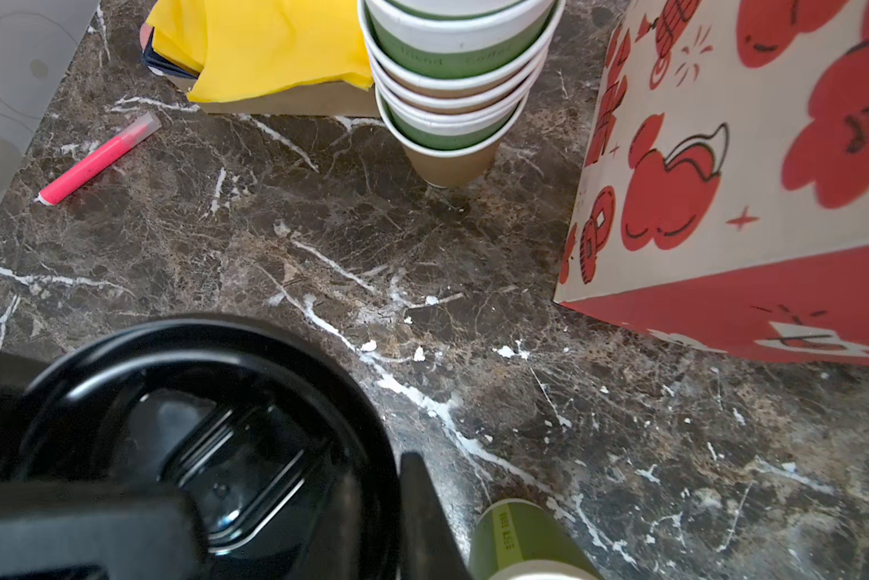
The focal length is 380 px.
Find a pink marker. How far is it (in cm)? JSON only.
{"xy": [97, 160], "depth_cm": 35.5}
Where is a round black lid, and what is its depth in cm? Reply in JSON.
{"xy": [222, 450], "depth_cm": 9.8}
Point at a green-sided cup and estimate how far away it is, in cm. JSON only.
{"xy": [525, 545], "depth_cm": 18.3}
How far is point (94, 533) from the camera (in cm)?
6.3
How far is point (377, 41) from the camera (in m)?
0.164
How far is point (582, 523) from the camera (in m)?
0.251
